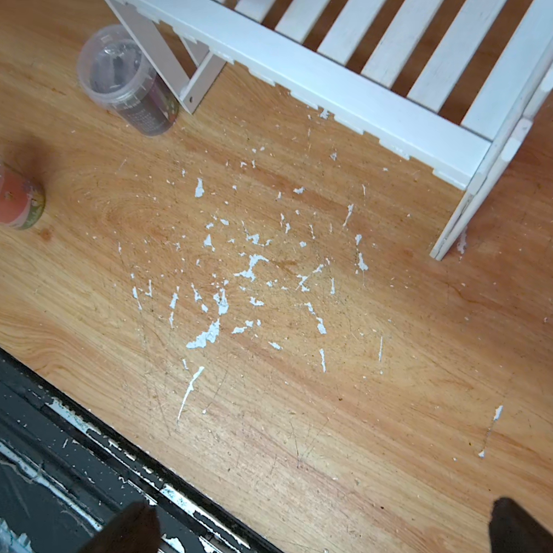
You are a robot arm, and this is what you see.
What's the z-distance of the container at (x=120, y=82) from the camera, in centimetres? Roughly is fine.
Around 33 centimetres.
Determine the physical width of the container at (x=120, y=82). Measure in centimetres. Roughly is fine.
Around 6 centimetres.
